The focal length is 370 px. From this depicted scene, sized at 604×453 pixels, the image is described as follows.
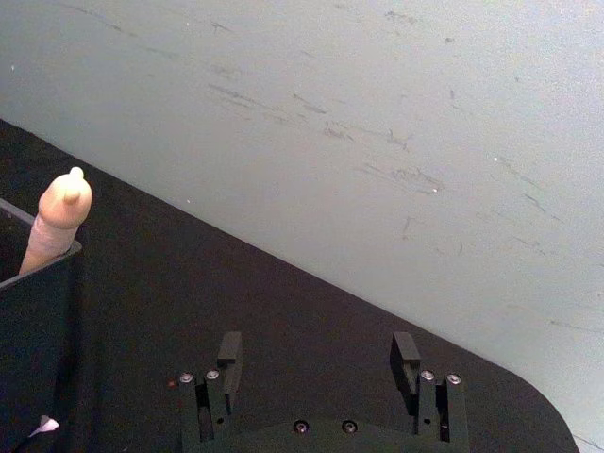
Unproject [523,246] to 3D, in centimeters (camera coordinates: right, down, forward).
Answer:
(23.1, 2.1, 38.2)

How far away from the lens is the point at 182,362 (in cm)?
28.7

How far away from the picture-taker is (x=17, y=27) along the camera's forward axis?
46.0 centimetres

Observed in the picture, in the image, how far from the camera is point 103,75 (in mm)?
450

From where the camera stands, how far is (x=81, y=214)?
0.482 ft

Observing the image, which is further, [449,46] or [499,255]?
[499,255]

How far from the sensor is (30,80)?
1.587ft

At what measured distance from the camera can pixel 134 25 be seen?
1.367ft

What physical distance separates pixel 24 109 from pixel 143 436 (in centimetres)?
48.7

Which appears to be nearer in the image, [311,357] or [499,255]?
[311,357]

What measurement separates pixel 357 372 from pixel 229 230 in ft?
0.772

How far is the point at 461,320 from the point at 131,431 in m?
0.356

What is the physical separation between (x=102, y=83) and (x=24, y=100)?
136 millimetres

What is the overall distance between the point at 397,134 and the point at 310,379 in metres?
0.251

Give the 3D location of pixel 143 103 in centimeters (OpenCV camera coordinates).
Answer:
(-18.9, -15.0, 44.9)

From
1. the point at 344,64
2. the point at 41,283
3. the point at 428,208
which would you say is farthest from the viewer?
the point at 428,208

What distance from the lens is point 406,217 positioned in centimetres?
40.7

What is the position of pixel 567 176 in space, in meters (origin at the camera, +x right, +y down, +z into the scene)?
(0.252, -0.047, 0.347)

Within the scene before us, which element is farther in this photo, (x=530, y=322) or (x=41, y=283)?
(x=530, y=322)

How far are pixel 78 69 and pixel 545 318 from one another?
62.1cm

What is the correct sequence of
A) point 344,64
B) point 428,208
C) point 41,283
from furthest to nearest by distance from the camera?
point 428,208 > point 344,64 > point 41,283

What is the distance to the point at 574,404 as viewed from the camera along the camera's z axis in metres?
0.428

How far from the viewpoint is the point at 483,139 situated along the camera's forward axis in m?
0.357
